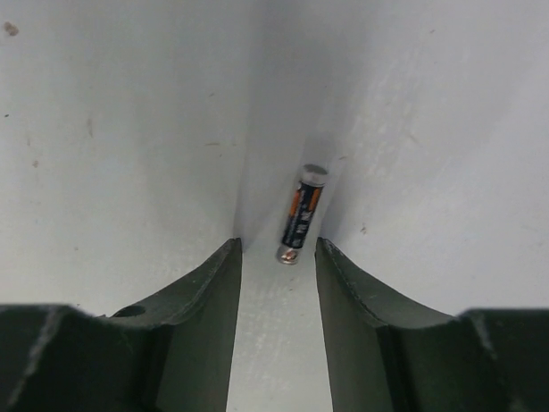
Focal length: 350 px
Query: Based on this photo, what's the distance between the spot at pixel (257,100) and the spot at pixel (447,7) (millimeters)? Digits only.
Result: 66
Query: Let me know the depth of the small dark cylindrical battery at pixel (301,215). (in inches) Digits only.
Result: 5.4
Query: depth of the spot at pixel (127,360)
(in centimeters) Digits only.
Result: 4.8
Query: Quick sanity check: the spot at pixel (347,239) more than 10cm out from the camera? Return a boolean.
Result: true
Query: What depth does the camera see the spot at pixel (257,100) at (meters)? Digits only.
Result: 0.121
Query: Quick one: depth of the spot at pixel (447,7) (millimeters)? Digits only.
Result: 105
